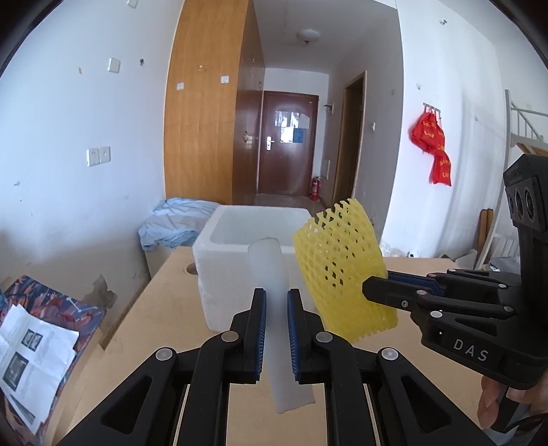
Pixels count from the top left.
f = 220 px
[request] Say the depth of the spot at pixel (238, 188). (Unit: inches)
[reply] 77.8 inches from the camera.
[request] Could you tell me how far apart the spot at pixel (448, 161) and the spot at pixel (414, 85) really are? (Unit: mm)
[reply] About 692 millimetres.
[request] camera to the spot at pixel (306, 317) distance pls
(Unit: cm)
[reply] I'd say 9.2 centimetres.
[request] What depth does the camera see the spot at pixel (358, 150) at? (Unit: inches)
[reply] 87.0 inches from the camera.
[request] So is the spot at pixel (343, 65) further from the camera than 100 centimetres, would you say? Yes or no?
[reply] yes
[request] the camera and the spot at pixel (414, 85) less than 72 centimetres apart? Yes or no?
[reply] no
